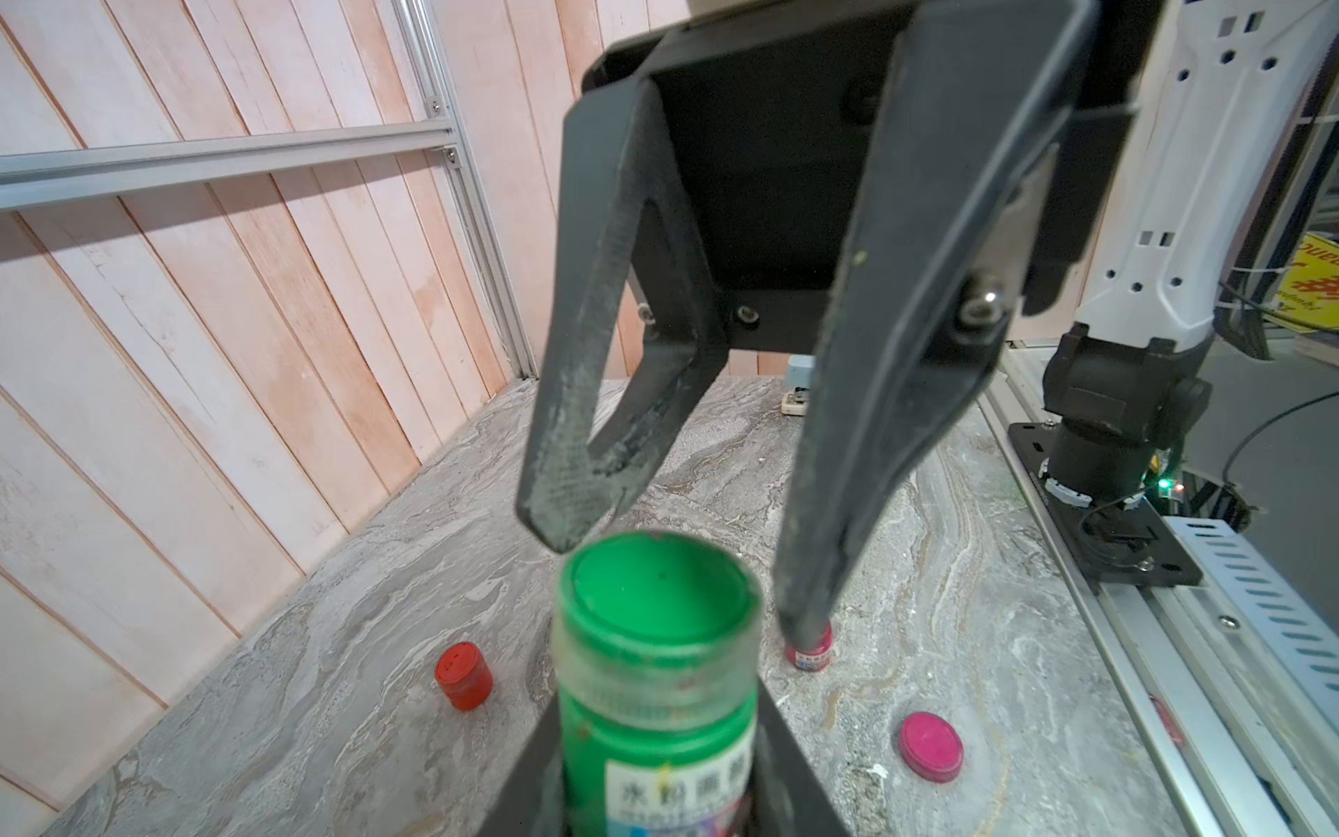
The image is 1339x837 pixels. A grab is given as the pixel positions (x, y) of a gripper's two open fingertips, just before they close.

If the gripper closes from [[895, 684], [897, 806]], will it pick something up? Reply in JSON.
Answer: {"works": false, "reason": "slips"}

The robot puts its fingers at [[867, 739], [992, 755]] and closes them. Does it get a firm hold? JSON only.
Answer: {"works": true}

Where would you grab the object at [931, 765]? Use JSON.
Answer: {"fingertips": [[881, 721], [983, 781]]}

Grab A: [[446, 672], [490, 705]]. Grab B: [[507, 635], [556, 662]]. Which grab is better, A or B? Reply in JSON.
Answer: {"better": "A", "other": "misses"}

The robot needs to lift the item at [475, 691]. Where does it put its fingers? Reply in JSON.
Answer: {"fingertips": [[437, 714], [500, 658]]}

